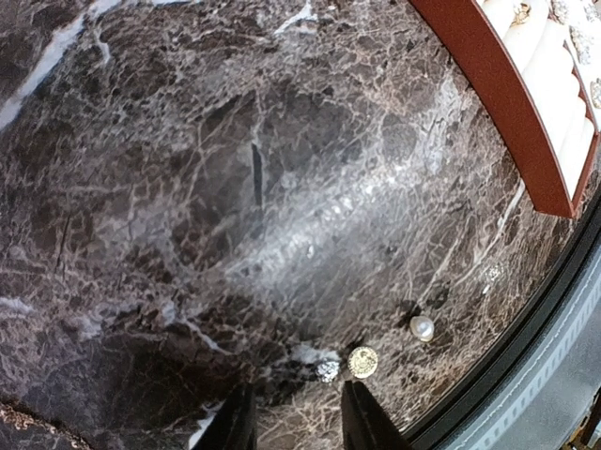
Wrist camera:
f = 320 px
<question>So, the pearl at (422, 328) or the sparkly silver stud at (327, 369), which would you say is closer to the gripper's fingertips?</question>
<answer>sparkly silver stud</answer>
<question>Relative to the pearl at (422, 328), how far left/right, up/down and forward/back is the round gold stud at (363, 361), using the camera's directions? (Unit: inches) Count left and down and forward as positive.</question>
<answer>+0.9, +0.4, -0.2</answer>
